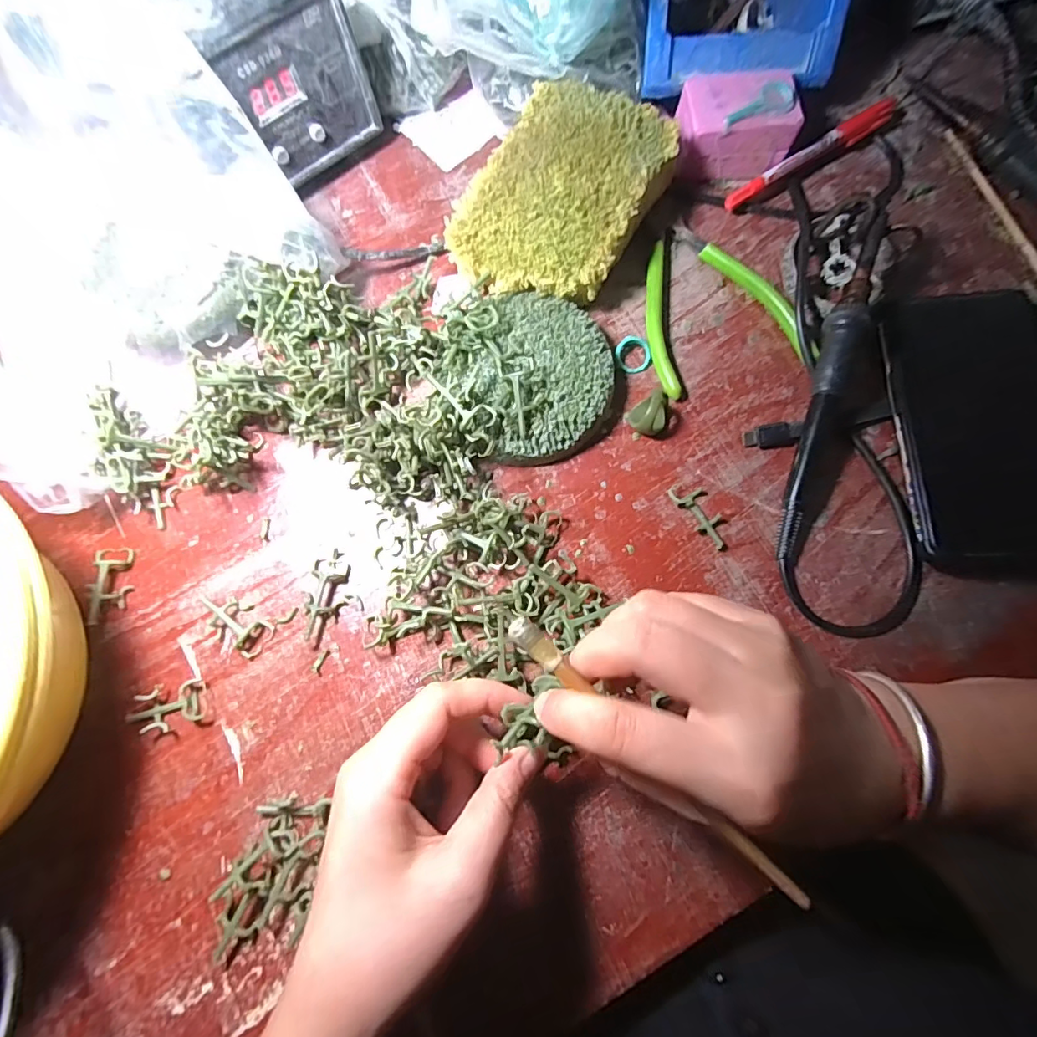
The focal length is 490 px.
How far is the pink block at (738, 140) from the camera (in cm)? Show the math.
Edges: (675, 119), (804, 119)
True size across the line of sight ≈ 8.5 cm
Size in the image = 804 - 675 = 129 px
Distance = focal length × true size / size in the image = 490 × 8.5 / 129 = 32.3 cm
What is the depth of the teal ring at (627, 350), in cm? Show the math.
Edges: (632, 335), (632, 375)
True size across the line of sight ≈ 2.5 cm
Size in the image = 375 - 335 = 40 px
Distance = focal length × true size / size in the image = 490 × 2.5 / 40 = 30.6 cm
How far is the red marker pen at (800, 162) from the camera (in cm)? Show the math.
Edges: (726, 210), (897, 104)
True size across the line of sight ≈ 13.6 cm
Size in the image = √((897 - 726)² + (210 - 104)²) = 201 px
Distance = focal length × true size / size in the image = 490 × 13.6 / 201 = 33.2 cm
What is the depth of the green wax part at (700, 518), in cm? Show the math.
Edges: (670, 488), (725, 549)
True size across the line of sight ≈ 4.7 cm
Size in the image = √((725 - 670)² + (549 - 488)²) = 82 px
Distance = focal length × true size / size in the image = 490 × 4.7 / 82 = 28.1 cm
